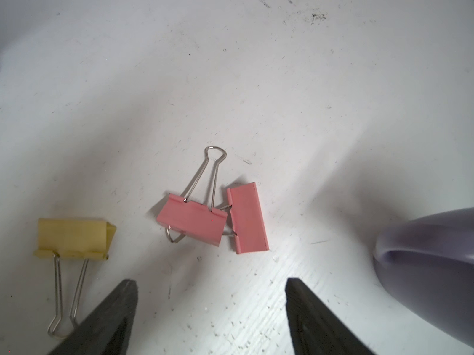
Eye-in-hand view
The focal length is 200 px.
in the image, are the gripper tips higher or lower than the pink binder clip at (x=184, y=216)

Lower.

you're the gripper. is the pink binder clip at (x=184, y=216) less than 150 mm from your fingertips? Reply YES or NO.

YES.

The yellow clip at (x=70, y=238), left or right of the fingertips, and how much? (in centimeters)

Left by 10.5 cm.

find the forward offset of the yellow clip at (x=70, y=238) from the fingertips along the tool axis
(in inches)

2.0 in.

